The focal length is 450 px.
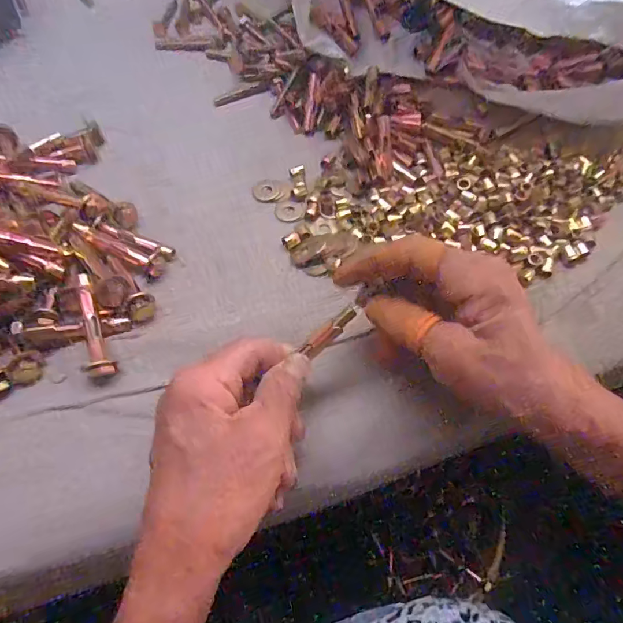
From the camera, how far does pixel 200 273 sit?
12.08 inches

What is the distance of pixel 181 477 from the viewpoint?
18.0 cm

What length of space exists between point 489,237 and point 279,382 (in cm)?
18.4

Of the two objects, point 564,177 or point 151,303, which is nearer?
point 151,303

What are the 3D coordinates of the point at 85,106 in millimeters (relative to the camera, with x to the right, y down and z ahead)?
(-194, -177, 383)

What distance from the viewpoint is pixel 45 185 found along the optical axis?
324 mm

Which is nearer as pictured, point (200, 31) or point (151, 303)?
point (151, 303)

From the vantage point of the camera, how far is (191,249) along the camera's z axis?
317 mm

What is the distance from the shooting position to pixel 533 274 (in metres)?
0.303

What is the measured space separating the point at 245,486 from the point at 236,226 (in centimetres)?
20.2

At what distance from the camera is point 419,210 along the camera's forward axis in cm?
31.4

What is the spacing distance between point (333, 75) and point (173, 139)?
0.145m

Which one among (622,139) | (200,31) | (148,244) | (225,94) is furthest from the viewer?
(200,31)

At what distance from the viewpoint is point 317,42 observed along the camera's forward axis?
36.4 cm

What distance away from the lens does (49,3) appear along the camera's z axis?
18.18 inches

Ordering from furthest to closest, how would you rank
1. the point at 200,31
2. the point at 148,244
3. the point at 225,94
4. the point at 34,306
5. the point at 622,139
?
the point at 200,31
the point at 225,94
the point at 622,139
the point at 148,244
the point at 34,306

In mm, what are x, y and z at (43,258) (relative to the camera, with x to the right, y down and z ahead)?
(-170, -34, 283)

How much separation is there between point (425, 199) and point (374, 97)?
100 mm

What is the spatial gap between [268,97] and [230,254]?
0.561ft

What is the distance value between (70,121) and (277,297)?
0.240 meters

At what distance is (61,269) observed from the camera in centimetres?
29.0

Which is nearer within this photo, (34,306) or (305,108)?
(34,306)

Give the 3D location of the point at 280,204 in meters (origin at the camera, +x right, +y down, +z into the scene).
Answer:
(-0.024, -0.082, 0.340)
